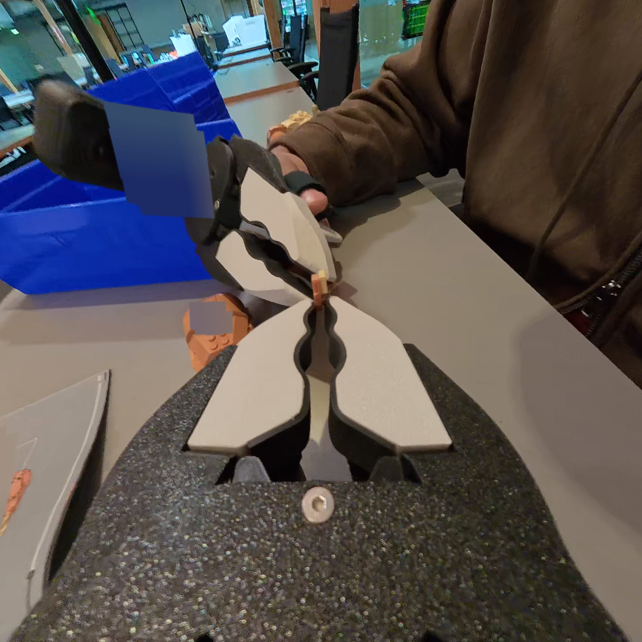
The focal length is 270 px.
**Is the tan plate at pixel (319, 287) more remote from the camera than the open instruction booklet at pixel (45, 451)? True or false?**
False

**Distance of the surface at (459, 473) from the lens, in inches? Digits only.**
2.3

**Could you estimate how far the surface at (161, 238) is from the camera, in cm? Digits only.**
26.1

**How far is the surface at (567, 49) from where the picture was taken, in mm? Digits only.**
186

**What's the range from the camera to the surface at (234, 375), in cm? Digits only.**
8.3

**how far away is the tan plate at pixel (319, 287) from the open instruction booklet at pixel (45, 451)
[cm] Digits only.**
23.0

